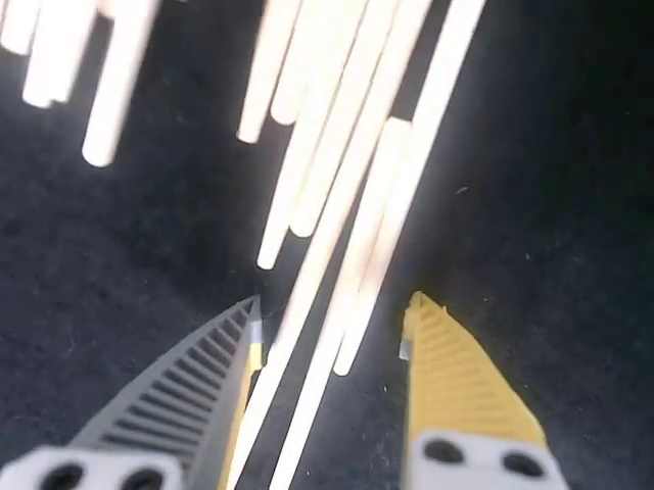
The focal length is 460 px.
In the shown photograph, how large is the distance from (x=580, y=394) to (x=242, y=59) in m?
0.13

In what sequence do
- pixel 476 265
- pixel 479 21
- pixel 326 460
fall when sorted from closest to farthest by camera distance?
pixel 479 21, pixel 476 265, pixel 326 460

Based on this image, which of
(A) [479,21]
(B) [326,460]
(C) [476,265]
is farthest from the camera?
(B) [326,460]

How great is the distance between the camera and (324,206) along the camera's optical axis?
117 mm

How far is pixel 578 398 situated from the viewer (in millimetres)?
139

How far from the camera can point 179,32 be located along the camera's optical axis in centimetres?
10.0

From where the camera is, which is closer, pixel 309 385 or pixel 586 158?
pixel 586 158

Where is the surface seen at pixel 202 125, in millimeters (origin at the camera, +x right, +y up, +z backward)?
(-26, 27, -108)

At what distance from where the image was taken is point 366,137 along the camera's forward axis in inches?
4.29

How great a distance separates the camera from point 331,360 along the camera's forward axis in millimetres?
136

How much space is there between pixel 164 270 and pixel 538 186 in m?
0.10

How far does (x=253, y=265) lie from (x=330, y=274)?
0.067 feet

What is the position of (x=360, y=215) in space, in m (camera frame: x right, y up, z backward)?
(0.011, 0.006, -0.117)

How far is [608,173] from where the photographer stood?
0.11m

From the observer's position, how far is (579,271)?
0.401 ft

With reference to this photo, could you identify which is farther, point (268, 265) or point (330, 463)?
point (330, 463)

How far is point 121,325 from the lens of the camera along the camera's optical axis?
0.13 m

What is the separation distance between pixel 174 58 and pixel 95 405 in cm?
10.6

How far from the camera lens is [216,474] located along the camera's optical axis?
0.280 feet

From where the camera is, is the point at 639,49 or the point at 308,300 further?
the point at 308,300

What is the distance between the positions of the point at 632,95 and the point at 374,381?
9.8cm

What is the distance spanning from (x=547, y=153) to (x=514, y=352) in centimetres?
5.8

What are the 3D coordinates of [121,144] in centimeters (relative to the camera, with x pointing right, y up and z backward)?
(-4.6, 2.2, -11.0)
